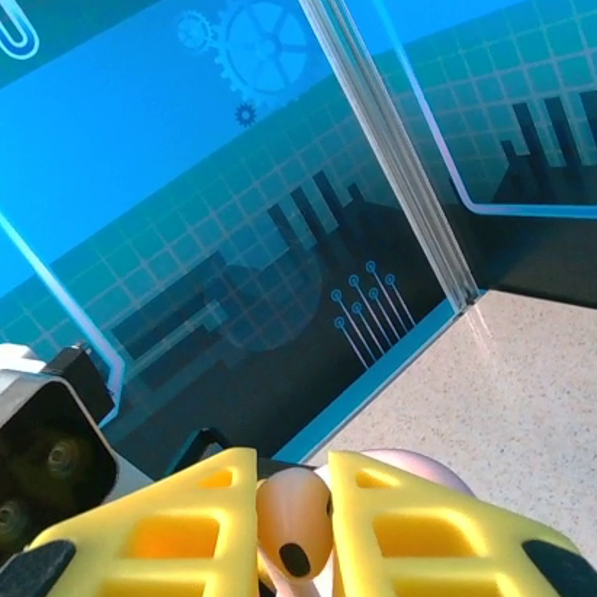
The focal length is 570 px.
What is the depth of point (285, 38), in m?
0.773
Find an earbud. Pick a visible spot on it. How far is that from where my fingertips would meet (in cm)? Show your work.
Where the fingertips would meet: at (295, 480), depth: about 9.3 cm
Earbud: at (292, 498), depth: about 8.6 cm
Forward = object depth - fingertip depth = 8.6 - 9.3 = -0.7 cm
Right of the fingertips: about 0.0 cm
Down from the fingertips: about 0.0 cm
Total distance = sqrt(forward^2 + right^2 + down^2) = sqrt((-0.7)^2 + 0.0^2 + 0.0^2) = 0.7 cm
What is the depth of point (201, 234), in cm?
75.5
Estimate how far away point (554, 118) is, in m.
0.627
